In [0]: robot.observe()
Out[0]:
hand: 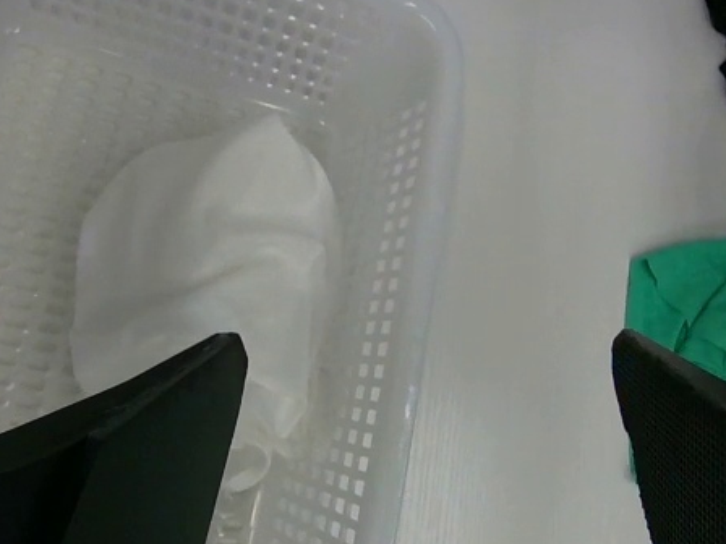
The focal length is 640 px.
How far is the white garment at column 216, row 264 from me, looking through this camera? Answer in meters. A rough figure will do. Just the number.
0.30

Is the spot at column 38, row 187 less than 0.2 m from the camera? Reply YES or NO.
NO

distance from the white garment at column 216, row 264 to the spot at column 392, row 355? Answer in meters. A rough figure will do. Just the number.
0.09

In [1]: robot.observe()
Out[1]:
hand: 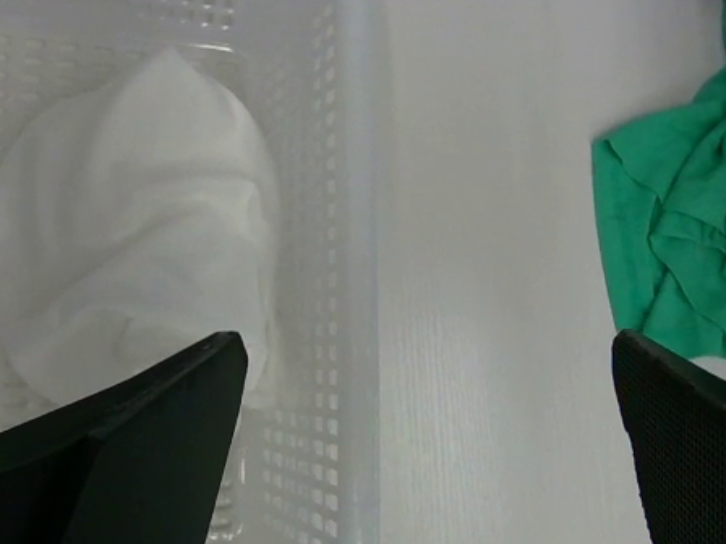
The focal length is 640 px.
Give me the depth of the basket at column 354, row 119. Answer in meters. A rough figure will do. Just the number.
0.27

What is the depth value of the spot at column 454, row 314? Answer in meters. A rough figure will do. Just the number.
0.39

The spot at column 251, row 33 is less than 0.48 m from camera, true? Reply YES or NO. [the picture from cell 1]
YES

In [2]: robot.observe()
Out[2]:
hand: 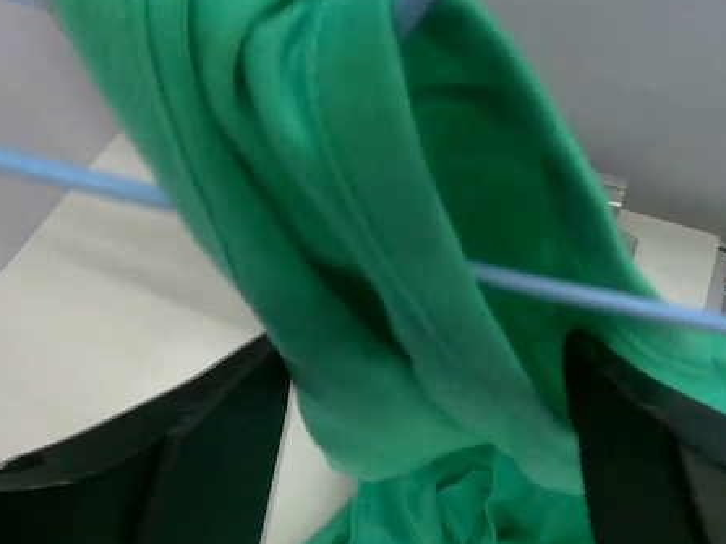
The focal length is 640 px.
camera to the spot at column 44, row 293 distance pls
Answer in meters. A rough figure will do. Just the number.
0.70

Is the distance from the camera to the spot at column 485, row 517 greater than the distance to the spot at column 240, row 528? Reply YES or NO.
YES

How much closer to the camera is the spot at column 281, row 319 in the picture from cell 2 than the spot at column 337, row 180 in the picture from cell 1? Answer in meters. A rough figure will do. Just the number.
0.15

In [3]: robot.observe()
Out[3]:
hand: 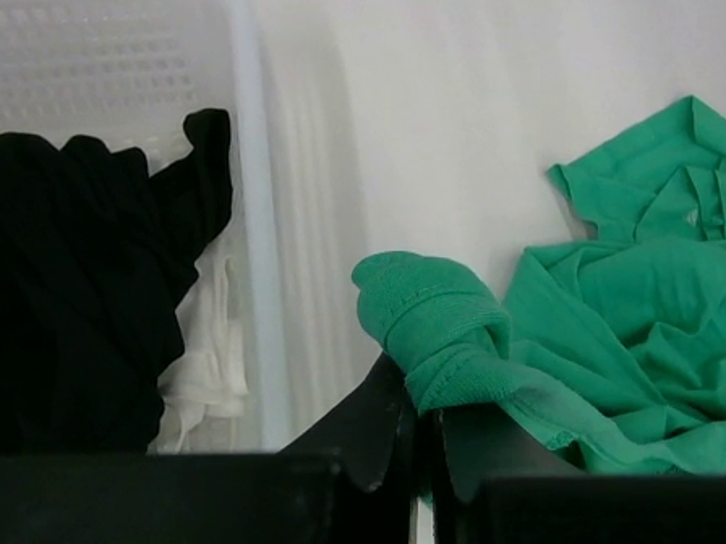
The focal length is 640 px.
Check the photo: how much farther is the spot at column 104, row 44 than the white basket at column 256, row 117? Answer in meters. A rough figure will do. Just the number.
0.05

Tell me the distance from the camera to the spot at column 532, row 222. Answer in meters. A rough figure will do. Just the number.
0.42

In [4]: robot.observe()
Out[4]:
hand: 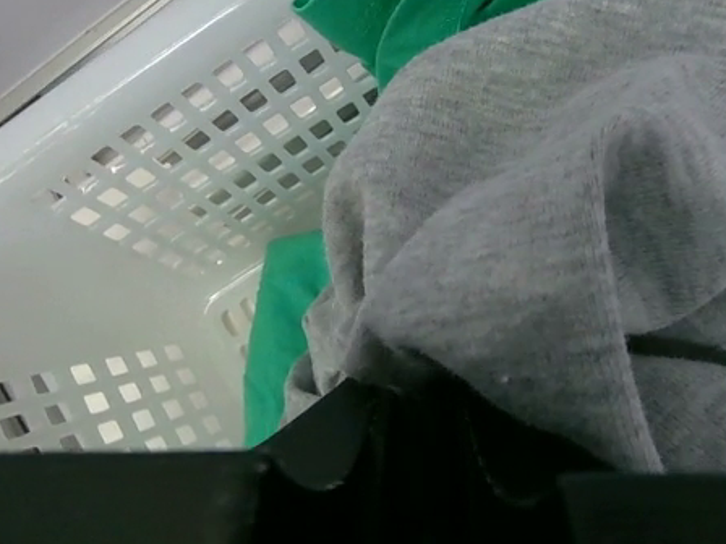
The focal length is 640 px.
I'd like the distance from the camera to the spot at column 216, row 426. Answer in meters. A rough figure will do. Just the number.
0.24

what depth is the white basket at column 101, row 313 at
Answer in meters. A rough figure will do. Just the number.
0.22

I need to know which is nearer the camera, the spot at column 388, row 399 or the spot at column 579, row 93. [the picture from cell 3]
spot at column 388, row 399

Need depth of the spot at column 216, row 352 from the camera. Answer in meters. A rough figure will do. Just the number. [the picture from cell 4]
0.25

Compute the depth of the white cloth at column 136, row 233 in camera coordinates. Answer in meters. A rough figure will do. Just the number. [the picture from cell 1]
0.28

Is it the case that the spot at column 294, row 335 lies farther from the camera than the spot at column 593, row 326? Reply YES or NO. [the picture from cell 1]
NO

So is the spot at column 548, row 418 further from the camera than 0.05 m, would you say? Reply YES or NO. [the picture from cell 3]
YES

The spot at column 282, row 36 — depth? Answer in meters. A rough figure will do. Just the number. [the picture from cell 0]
0.34

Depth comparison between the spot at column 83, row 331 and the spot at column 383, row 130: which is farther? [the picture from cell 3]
spot at column 383, row 130

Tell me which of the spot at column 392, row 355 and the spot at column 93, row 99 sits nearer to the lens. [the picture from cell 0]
spot at column 392, row 355

